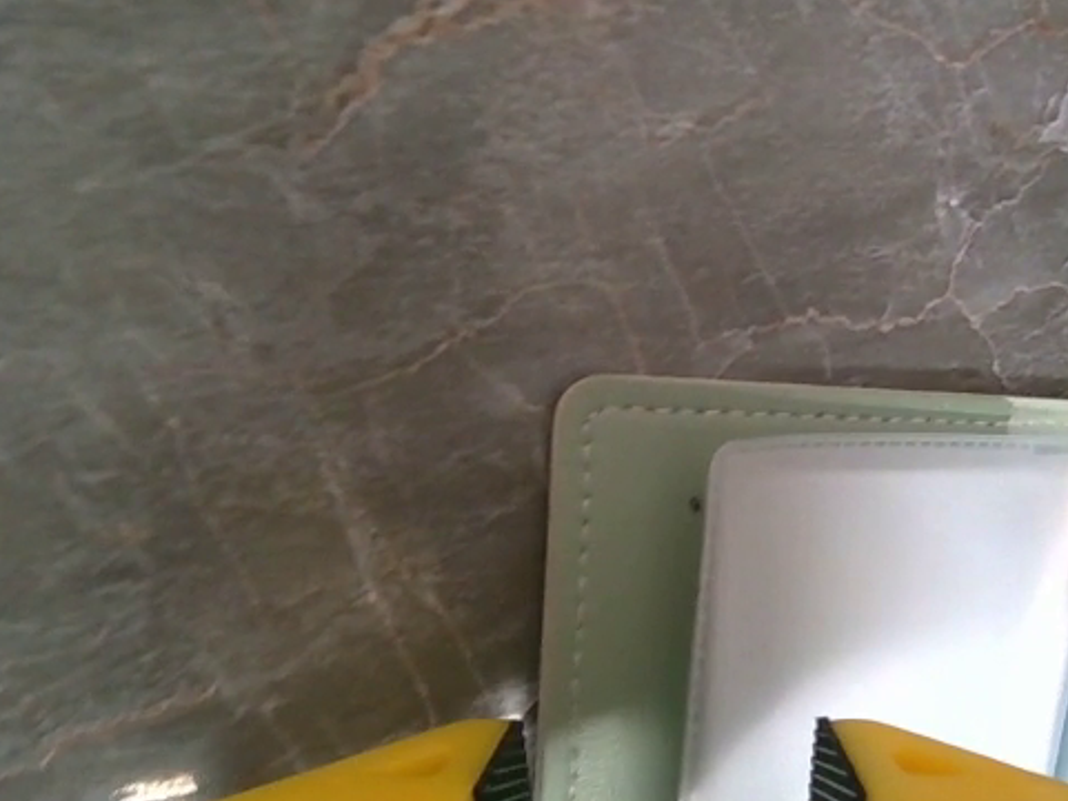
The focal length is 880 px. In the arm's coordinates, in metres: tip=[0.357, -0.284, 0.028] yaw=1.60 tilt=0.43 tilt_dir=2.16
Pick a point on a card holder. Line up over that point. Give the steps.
Card holder: at (627, 637)
Where the gripper would land: (633, 707)
Error right in the image ≈ 0.000 m
Error up in the image ≈ 0.009 m
Image right, in the arm's axes = (cos(yaw), sin(yaw)) = (cos(1.60), sin(1.60)) = (-0.029, 1.000)
Image up, in the arm's axes = (-sin(yaw), cos(yaw)) = (-1.000, -0.029)
Move = error right × image right + error up × image up = 0.000 × (-0.029, 1.000) + 0.009 × (-1.000, -0.029) = (-0.009, 0.000) m
Goal = tip + move = (0.357, -0.284) + (-0.009, 0.000) = (0.348, -0.284) m
Length of the move = √((-0.009)² + 0.000²) = 0.009 m
Lined up before moving (within 0.02 m)? 0.009 < 0.02, so yes
